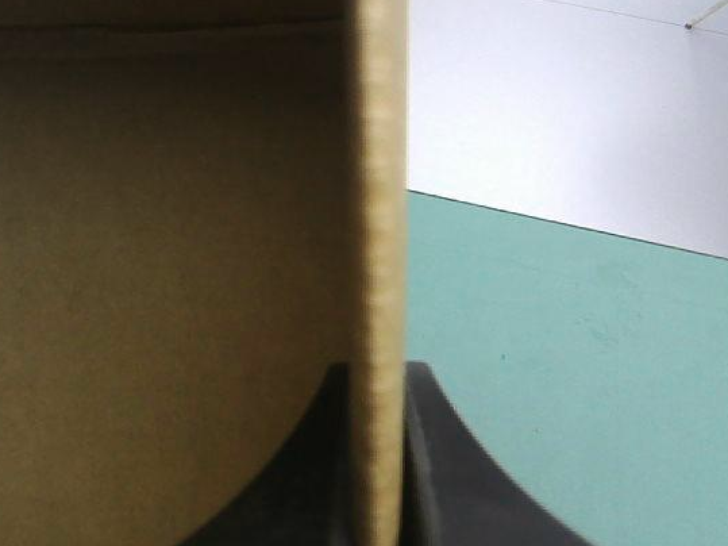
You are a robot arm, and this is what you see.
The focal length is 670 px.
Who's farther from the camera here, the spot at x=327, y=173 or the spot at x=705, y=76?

The spot at x=705, y=76.

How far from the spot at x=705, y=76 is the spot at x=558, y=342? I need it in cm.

203.3 cm.

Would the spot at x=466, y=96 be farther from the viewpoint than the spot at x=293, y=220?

Yes.

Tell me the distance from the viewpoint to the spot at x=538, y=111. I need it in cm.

199.8 cm.

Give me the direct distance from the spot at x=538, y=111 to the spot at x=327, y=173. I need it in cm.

195.6 cm.

